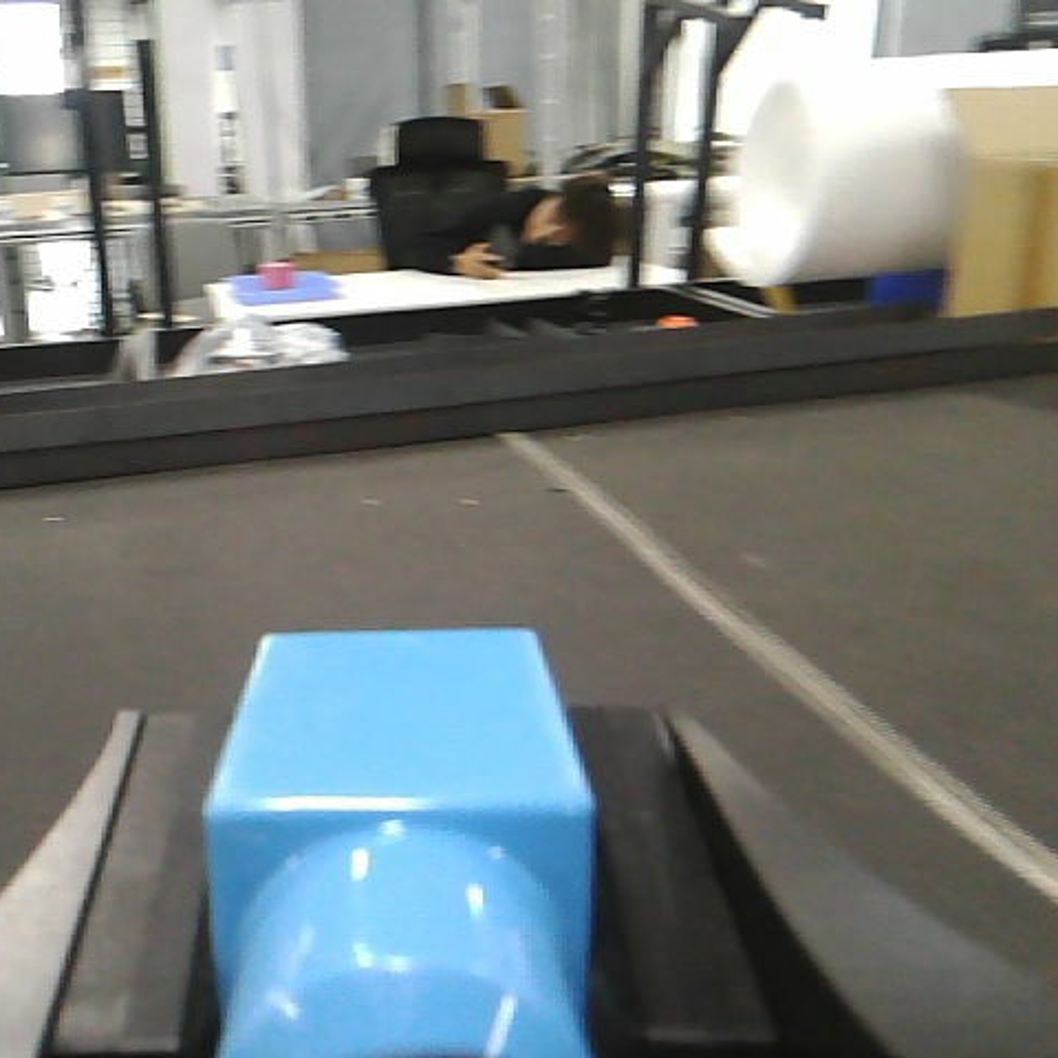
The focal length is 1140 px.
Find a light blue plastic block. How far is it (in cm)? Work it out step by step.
Location: (402, 805)
Edges: (208, 843), (594, 843)
Size in the image = 594 - 208 = 386 px
Physical size ~ 2.9 cm
Depth = focal length * physical size / size in the image = 1140 * 2.9 / 386 = 8.6 cm
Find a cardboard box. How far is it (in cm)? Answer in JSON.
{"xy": [1028, 230], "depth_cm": 150.9}
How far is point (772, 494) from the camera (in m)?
1.030
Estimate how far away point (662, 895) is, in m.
0.090
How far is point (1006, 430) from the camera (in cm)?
118.9
